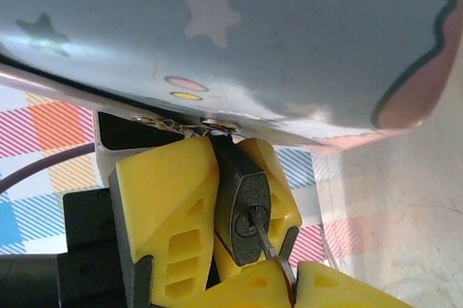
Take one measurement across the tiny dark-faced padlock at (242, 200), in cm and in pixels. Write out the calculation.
True size ≈ 1.6 cm
Endpoints: (216, 201), (270, 199)
Apparent size = √((270 − 216)² + (201 − 199)²) = 54 px
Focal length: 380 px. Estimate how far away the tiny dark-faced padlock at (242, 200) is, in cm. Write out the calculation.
Depth = focal length × true size / apparent size = 380 × 1.6 / 54 = 11.3 cm
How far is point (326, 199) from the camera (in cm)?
60.1
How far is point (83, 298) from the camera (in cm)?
14.5
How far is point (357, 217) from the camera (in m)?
0.382
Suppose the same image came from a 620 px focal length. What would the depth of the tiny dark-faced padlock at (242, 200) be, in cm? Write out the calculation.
Depth = focal length × true size / apparent size = 620 × 1.6 / 54 = 18.4 cm
